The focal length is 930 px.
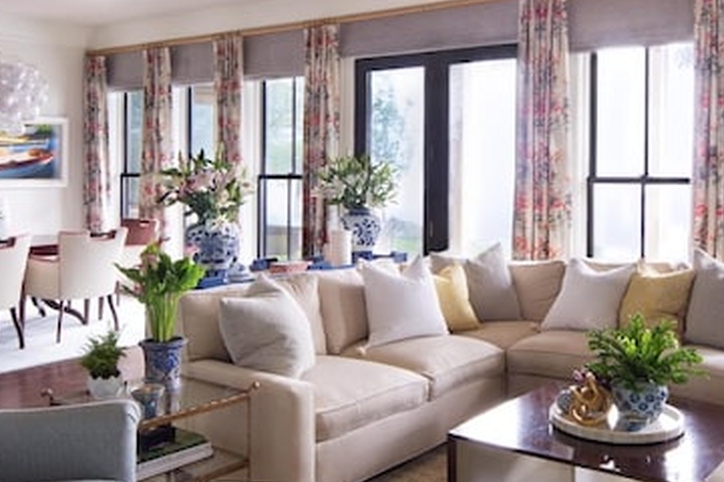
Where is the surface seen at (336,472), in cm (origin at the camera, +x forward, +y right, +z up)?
(403, -11, -102)

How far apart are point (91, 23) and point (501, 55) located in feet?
17.8

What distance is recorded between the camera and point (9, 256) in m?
7.54

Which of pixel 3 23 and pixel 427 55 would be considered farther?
pixel 3 23

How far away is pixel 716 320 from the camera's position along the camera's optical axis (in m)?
4.89

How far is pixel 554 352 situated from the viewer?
16.8 ft

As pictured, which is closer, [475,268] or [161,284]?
[161,284]

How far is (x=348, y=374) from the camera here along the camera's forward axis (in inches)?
174

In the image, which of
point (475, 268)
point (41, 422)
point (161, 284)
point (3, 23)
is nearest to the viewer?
point (41, 422)

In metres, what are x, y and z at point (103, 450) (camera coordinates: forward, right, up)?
(2.84, -0.78, -0.64)

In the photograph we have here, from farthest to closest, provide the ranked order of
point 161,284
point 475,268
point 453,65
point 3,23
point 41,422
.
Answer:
1. point 3,23
2. point 453,65
3. point 475,268
4. point 161,284
5. point 41,422

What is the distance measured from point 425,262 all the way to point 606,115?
2.17 m

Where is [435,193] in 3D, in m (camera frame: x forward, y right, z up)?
(7.98, 0.64, 0.39)

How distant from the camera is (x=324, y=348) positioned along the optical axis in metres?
5.07

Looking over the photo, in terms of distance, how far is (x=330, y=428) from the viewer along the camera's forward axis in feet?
13.1

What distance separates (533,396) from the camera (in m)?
4.21

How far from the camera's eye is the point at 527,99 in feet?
23.2

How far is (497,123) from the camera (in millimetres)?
7670

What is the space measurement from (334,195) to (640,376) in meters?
4.47

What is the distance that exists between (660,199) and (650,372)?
348 centimetres

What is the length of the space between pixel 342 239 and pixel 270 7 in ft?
10.4

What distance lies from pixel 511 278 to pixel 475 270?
0.82 feet

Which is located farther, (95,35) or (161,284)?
(95,35)
